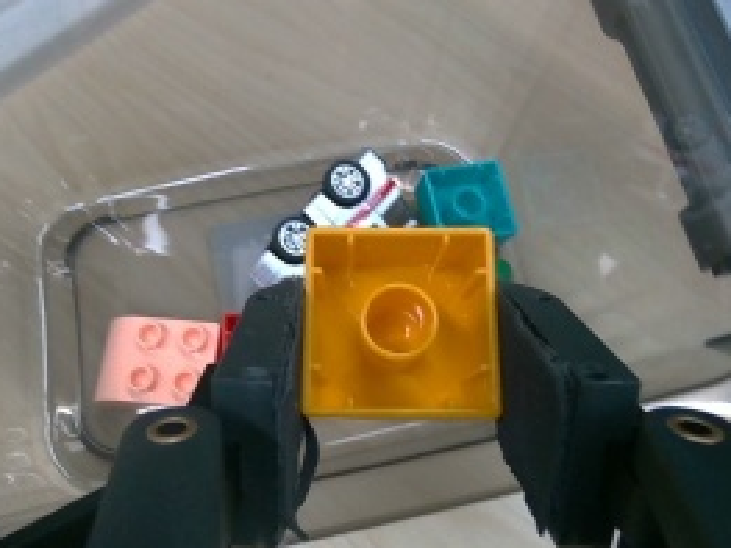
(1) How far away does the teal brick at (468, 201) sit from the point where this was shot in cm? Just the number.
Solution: 24.4
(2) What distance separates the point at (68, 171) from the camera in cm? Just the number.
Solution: 26.7
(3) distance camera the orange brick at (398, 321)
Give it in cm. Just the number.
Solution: 10.6
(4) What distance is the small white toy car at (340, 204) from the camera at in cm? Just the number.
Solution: 21.6
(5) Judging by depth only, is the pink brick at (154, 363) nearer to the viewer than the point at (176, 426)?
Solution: No
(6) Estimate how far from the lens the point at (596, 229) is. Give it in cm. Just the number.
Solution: 26.9
